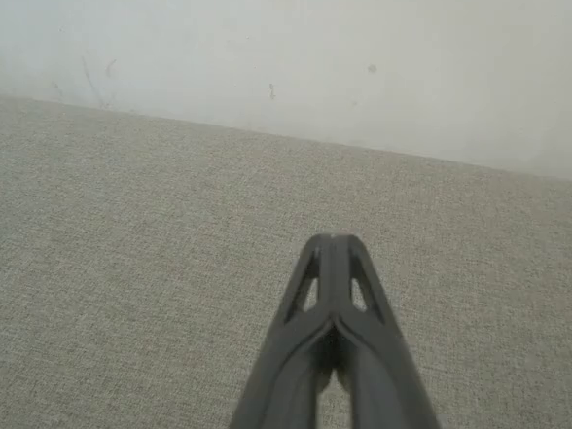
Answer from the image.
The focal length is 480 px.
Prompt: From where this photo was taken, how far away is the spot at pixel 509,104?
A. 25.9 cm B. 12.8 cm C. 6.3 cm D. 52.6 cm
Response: D

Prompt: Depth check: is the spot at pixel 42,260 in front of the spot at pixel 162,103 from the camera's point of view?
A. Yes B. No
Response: A

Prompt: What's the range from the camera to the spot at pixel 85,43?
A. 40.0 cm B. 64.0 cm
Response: B

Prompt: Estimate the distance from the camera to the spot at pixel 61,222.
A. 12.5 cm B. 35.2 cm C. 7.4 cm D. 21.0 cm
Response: B

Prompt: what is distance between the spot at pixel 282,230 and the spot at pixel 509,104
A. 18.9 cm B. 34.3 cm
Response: B

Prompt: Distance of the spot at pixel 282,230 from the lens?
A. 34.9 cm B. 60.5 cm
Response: A

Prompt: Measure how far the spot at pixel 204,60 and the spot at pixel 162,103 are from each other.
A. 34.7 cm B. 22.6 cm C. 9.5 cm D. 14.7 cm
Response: C

